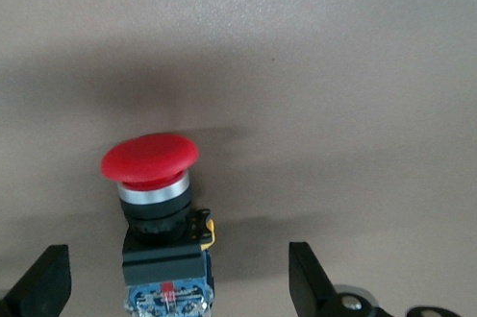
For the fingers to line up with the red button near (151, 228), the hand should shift 1.1 cm left.
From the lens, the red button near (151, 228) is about 15.0 cm away.
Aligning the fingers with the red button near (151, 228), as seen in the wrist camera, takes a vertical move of 1.5 cm up.
